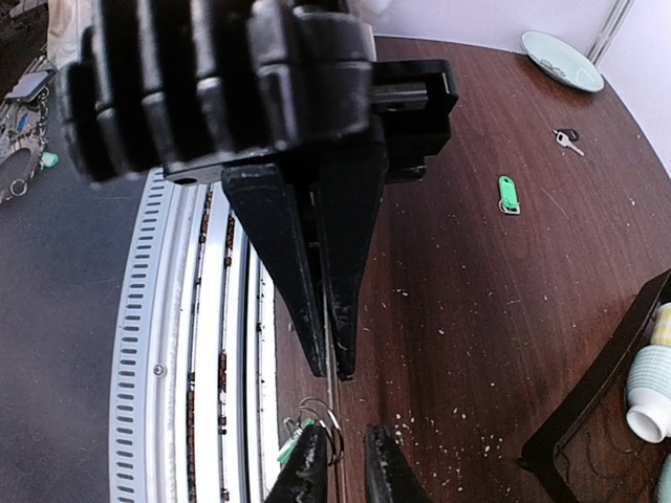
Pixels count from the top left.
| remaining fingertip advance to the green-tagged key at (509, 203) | 32 centimeters |
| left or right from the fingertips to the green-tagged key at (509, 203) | Right |
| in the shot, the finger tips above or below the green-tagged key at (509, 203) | Below |
